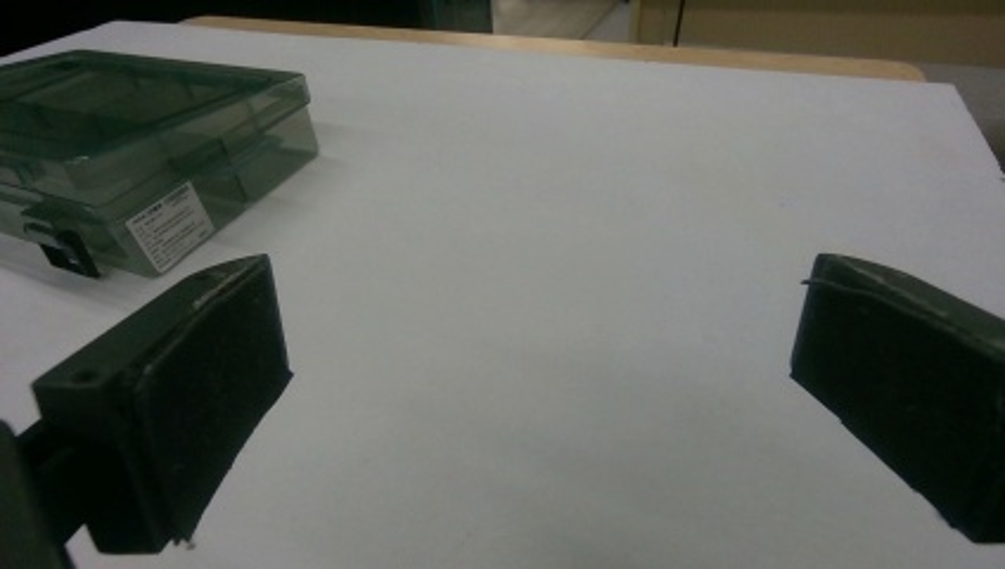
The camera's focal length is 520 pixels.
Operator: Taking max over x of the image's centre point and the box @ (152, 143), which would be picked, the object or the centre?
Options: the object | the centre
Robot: the centre
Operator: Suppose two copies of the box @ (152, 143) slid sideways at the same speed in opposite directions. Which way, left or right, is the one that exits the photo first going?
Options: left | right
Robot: left
